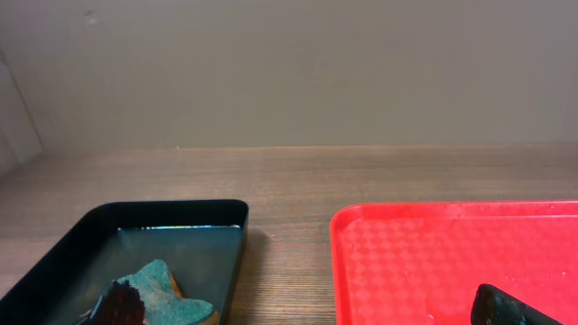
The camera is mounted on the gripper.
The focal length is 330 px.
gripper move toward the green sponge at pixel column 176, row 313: Left: 10.1cm, down: 12.9cm and forward: 11.5cm.
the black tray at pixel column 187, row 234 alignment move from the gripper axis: Left: 14.0cm and down: 15.0cm.
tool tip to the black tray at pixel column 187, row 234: 32.6cm.
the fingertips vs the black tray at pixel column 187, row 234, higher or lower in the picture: Lower.
